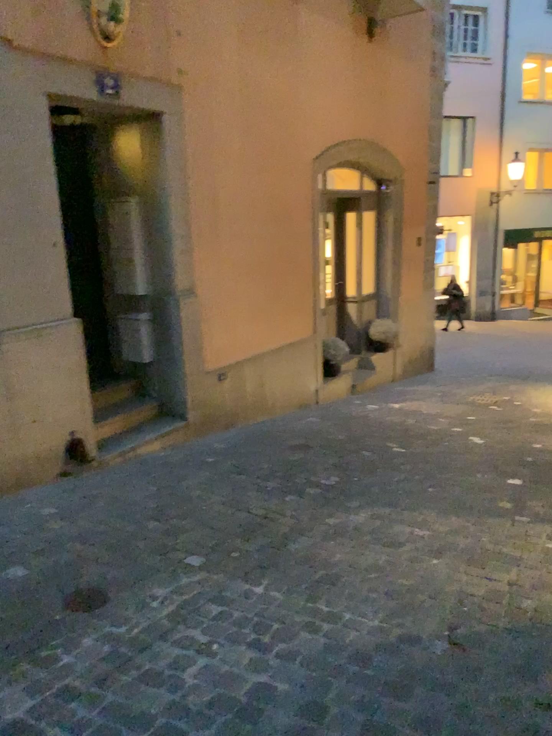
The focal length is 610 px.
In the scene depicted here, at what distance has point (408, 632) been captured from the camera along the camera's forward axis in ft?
7.79

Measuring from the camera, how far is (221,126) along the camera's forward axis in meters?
4.95

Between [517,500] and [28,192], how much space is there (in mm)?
3583

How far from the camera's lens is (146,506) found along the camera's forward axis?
142 inches

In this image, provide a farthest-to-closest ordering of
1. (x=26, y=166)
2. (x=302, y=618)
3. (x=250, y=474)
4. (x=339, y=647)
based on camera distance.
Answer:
(x=250, y=474)
(x=26, y=166)
(x=302, y=618)
(x=339, y=647)

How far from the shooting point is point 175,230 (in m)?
4.92

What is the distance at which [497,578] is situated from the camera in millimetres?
2834

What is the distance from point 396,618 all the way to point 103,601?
4.04 feet

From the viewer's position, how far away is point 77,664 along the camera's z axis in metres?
2.17

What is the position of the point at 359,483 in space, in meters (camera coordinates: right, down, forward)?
(0.58, 0.85, 4.20)

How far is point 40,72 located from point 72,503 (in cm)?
257

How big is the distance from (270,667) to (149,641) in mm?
487

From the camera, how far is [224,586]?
2.73m

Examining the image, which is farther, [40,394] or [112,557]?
[40,394]

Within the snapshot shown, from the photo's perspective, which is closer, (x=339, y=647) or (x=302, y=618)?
(x=339, y=647)

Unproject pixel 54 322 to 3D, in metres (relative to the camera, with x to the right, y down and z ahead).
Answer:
(-1.41, -0.24, 3.90)

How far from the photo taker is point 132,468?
4242mm

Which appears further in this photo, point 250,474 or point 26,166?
point 250,474

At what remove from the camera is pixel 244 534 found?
3.29 metres

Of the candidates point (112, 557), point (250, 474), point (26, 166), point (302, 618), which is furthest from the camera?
point (250, 474)

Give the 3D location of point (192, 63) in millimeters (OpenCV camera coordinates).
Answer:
(-631, -2277, 4664)

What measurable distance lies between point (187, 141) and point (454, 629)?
12.9ft

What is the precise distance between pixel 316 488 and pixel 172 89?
3115 mm
